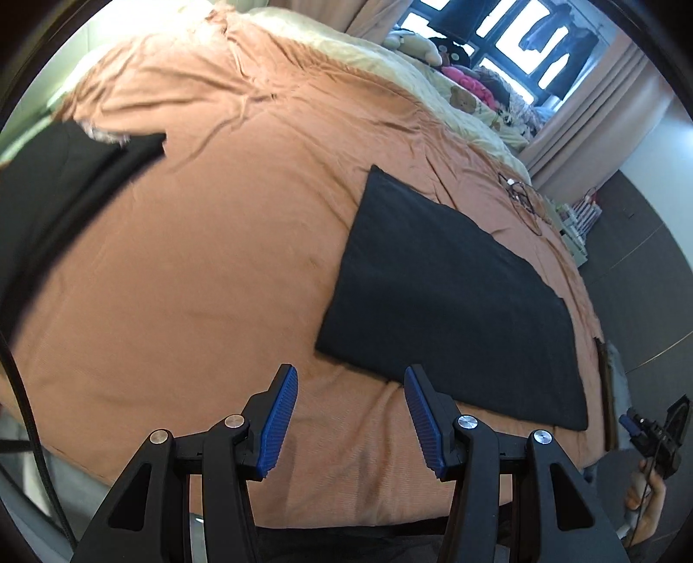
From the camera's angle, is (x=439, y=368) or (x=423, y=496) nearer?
(x=423, y=496)

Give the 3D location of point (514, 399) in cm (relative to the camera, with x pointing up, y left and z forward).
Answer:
(-13.4, -22.1, 28.1)

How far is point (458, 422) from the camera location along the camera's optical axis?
72mm

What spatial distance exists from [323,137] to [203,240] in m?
0.32

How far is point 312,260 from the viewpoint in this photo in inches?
10.36

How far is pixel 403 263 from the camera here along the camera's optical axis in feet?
1.02

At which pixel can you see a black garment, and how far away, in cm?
(446, 299), 31.0 cm

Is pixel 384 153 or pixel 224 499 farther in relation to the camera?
pixel 384 153

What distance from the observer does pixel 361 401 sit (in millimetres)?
208

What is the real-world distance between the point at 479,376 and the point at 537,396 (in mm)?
157

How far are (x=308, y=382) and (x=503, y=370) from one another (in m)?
0.25

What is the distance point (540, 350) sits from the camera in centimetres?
36.2

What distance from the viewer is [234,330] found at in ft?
0.64

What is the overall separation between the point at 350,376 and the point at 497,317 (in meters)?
0.25

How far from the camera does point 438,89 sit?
1.11m

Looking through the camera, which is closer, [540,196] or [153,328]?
[153,328]

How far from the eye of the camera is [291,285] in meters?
0.24

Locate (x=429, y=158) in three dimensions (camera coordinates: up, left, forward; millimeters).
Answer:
(353, -209, 582)

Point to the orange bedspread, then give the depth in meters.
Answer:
(208, 269), 0.209 meters
